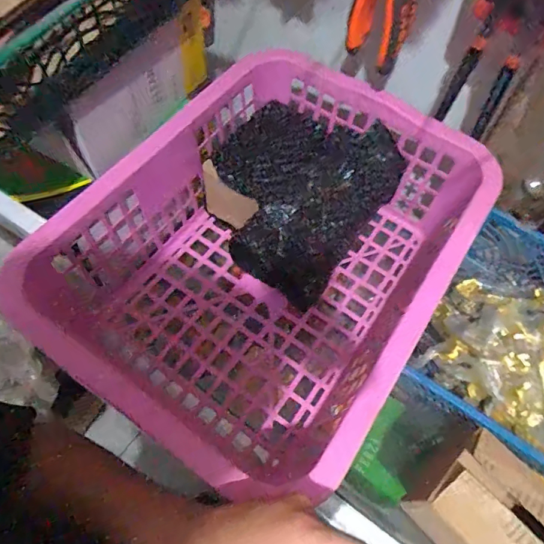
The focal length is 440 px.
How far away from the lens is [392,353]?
351 millimetres

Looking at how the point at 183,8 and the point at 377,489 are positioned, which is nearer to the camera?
the point at 183,8

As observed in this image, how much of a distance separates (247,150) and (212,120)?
0.162 feet

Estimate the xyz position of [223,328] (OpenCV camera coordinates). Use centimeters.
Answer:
(-5.4, 6.2, 49.1)

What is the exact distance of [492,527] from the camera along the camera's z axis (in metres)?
0.335

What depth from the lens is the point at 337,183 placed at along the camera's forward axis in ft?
1.575

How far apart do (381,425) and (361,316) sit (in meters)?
0.181

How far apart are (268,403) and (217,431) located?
2.24 inches

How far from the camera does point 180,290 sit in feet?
1.669

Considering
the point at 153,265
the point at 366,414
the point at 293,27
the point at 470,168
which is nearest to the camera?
the point at 366,414

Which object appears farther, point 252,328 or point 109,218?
point 252,328

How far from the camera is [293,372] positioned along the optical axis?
474mm

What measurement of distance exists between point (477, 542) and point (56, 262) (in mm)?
422

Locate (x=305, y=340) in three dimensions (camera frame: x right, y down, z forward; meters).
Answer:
(0.037, 0.077, 0.493)

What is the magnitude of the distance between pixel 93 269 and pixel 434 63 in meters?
0.432

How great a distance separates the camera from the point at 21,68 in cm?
28.8

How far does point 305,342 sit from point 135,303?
0.194 m

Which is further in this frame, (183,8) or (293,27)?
(293,27)

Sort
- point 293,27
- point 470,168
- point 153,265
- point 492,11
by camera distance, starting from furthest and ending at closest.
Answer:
1. point 293,27
2. point 153,265
3. point 470,168
4. point 492,11

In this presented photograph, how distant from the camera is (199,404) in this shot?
452 mm

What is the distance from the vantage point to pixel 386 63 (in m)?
0.423

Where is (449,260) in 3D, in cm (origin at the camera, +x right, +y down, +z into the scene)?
(15.8, -1.0, 39.2)

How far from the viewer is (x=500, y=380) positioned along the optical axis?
1.388ft
